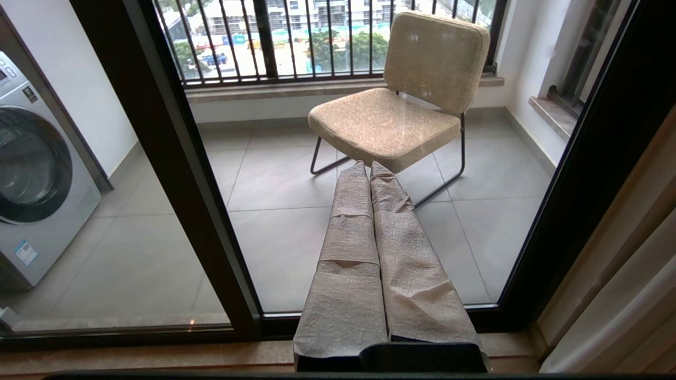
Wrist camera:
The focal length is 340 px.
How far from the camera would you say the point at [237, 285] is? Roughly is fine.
about 1.0m
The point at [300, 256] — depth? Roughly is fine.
about 1.5m
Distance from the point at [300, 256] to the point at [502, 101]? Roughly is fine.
about 1.6m
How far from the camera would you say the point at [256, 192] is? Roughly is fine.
about 1.8m
